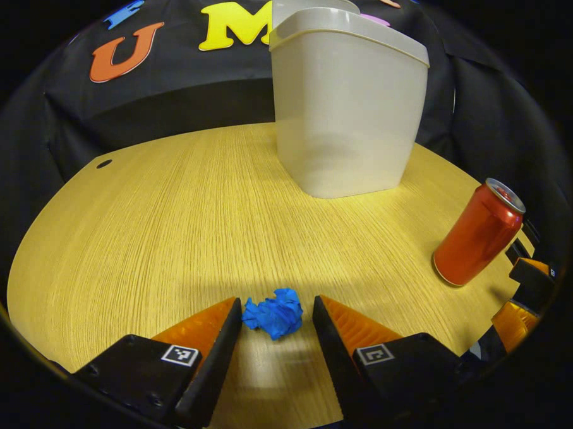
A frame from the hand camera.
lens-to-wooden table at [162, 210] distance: 0.218 meters
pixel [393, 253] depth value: 0.175 meters
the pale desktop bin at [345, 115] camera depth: 0.175 meters
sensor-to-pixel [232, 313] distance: 0.114 meters
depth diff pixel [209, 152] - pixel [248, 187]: 0.111 meters
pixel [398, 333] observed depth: 0.112 meters
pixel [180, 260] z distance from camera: 0.161 meters
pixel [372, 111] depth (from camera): 0.175 meters
